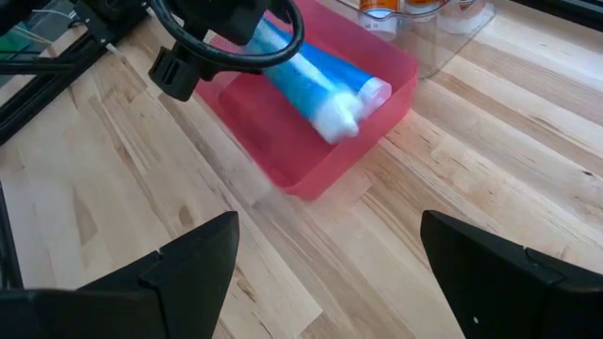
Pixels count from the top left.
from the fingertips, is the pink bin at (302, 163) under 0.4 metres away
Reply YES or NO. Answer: YES
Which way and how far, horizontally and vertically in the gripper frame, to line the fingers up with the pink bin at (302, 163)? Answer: left by 0.017 metres, down by 0.069 metres
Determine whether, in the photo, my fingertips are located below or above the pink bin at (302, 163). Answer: below
